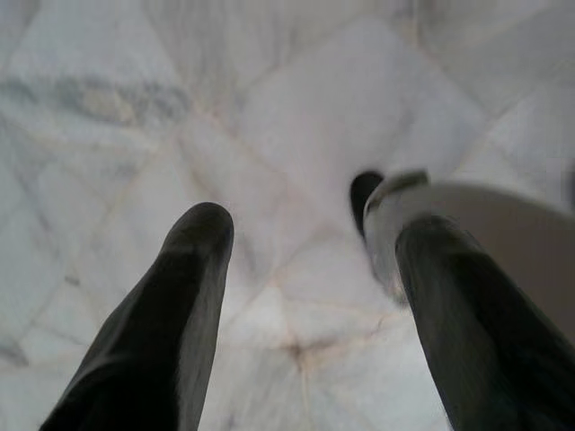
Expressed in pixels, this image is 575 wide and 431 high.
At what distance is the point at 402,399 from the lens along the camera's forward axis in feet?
2.102

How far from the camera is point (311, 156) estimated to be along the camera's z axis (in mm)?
601

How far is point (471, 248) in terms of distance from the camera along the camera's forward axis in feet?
0.274

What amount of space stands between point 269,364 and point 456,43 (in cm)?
61.9

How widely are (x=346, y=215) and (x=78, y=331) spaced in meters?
0.576

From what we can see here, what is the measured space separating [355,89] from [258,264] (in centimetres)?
33.3

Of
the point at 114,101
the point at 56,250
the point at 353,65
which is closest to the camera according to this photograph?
the point at 353,65

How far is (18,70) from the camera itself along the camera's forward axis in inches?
25.91

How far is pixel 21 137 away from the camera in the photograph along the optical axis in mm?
676

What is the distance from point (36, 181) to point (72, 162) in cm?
8.6

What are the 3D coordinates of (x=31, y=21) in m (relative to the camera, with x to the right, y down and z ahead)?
(-0.455, -0.340, 0.641)

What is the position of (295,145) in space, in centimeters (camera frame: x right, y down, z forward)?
(0.8, -11.5, 60.2)

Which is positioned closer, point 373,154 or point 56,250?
point 373,154

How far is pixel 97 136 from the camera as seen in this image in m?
0.652

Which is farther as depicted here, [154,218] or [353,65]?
[154,218]

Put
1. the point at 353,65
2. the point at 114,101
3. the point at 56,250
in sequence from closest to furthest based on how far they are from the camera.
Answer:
the point at 353,65 → the point at 114,101 → the point at 56,250

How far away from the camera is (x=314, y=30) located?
57.4 centimetres

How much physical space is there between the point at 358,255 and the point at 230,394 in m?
0.362

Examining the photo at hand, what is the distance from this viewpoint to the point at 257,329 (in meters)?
0.659

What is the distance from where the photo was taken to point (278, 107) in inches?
23.52

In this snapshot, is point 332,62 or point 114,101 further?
point 114,101

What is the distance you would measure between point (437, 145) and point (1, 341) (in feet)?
3.076

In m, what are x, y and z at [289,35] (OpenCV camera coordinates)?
(-0.001, -0.286, 0.580)
